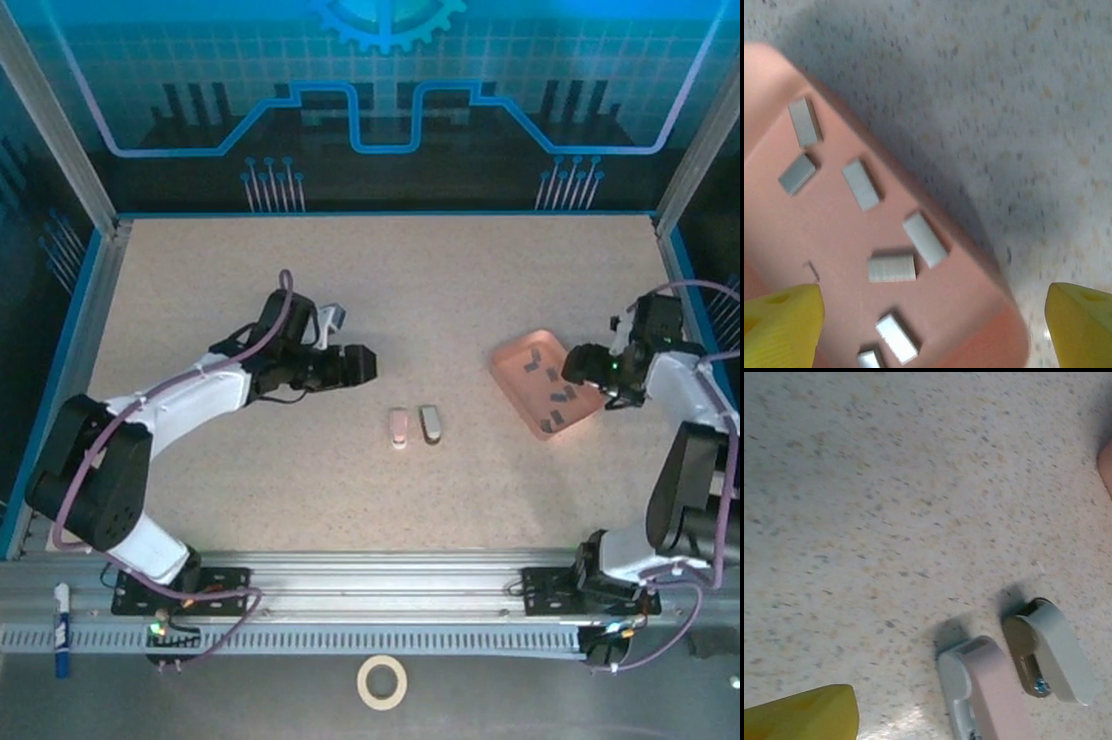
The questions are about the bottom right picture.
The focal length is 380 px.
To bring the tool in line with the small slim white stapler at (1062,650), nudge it right.
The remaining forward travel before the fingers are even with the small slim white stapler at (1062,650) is 4.2 inches.
